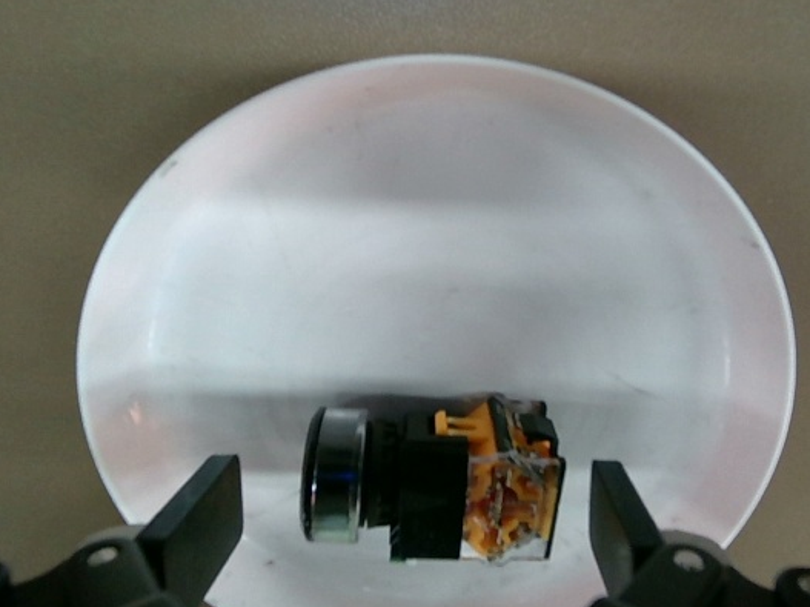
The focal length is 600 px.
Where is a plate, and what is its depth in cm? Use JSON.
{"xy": [414, 225], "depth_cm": 15.7}
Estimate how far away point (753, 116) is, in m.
0.152
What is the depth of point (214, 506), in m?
0.134
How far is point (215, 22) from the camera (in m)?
0.142
